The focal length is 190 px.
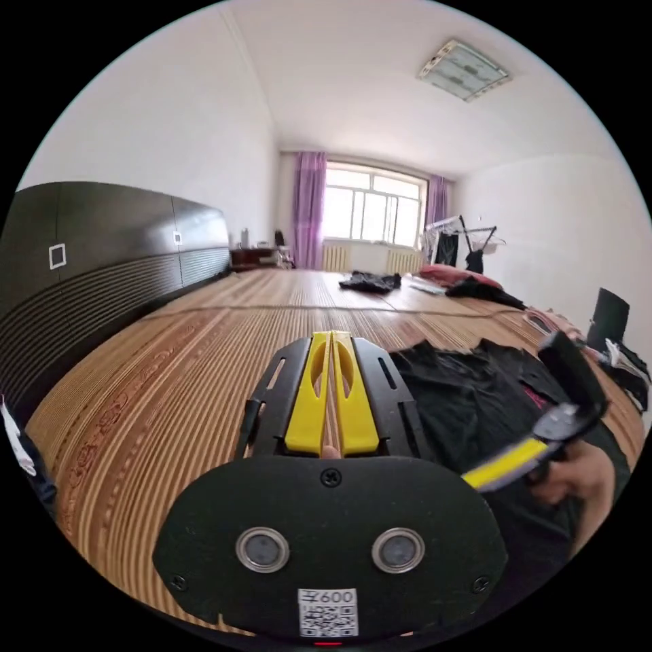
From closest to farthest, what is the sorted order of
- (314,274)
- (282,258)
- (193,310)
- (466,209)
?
(193,310) < (314,274) < (282,258) < (466,209)

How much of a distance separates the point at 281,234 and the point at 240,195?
2.196 meters

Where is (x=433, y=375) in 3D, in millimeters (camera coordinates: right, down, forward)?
(279, 115, 463)

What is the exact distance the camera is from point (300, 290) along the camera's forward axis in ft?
4.009

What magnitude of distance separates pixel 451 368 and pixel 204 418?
63.2 cm

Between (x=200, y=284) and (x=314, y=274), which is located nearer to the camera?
(x=200, y=284)

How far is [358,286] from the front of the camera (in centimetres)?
130.9

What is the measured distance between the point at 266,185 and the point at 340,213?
2206mm

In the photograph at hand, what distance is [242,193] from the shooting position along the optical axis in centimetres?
245.8

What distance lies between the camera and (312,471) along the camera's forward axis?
4.8cm

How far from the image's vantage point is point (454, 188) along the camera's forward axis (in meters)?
4.361

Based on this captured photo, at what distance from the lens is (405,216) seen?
510.6 cm

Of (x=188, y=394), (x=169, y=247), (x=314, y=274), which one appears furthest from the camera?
(x=314, y=274)

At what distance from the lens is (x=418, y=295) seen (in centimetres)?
132.0

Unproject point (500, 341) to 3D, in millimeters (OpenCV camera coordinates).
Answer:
(796, 39, 675)

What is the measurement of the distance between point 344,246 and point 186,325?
5.234m

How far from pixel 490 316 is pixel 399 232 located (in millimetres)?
5407

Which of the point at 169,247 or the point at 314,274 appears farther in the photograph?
the point at 314,274

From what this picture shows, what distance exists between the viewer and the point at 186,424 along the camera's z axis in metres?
0.274

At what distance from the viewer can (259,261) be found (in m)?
2.472

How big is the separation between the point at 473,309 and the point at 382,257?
15.586 ft

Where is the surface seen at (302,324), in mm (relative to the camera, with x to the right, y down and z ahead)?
(-102, -33, 712)

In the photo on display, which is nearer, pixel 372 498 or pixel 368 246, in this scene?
pixel 372 498
